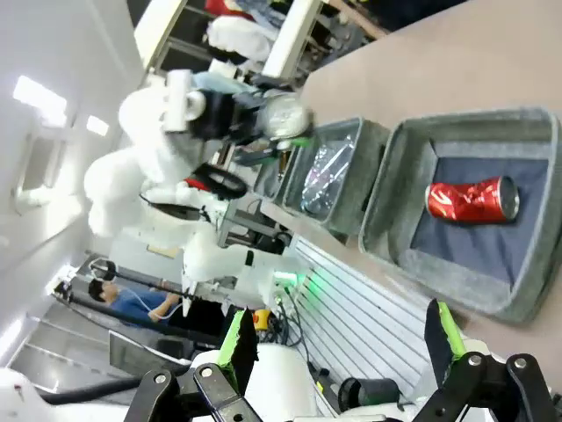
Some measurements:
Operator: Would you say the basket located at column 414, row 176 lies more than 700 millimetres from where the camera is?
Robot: No
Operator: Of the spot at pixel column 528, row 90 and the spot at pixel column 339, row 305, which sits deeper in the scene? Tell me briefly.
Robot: The spot at pixel column 339, row 305 is further away.
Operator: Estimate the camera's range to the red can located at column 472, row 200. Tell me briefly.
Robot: Close to 332 millimetres.
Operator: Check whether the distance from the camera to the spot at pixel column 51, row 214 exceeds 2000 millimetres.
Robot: Yes
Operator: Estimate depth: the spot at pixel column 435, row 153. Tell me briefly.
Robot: About 462 millimetres from the camera.
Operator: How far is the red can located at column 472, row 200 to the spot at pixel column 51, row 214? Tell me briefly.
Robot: About 4038 millimetres.
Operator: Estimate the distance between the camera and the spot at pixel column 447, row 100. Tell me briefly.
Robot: Somewhere near 475 millimetres.
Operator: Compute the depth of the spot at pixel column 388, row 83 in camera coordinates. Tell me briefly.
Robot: Roughly 656 millimetres.
